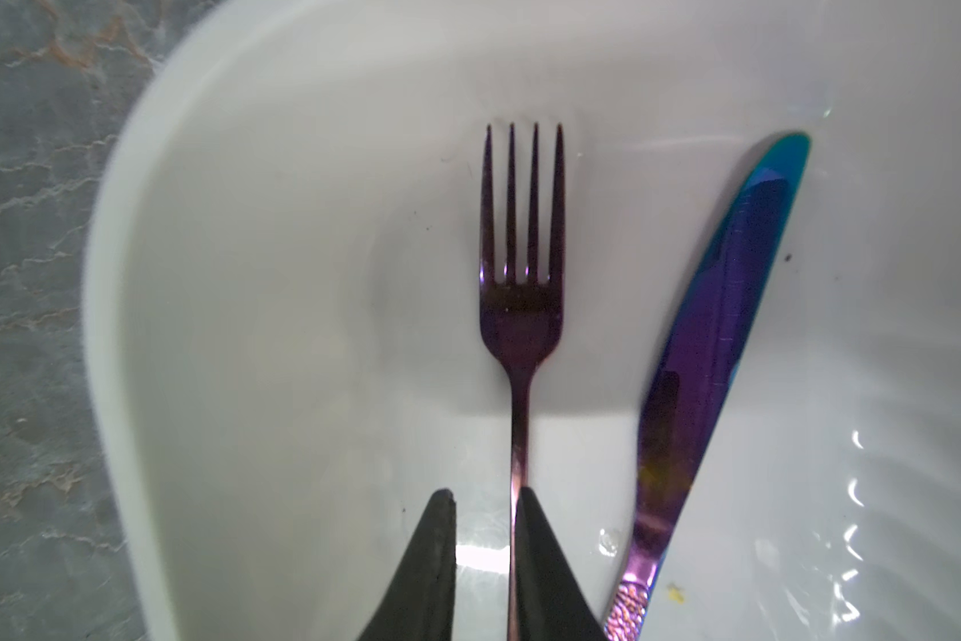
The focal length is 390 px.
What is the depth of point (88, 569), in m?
0.143
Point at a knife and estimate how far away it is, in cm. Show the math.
Position in the image: (717, 311)
Opposite edges: (613, 597), (780, 138)
Size in the image = √((780 − 613)² + (597 − 138)²) = 488 px
True size ≈ 13.2 cm
Depth = focal length × true size / size in the image = 390 × 13.2 / 488 = 10.5 cm
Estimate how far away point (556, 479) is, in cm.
11.8
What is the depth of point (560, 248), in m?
0.106
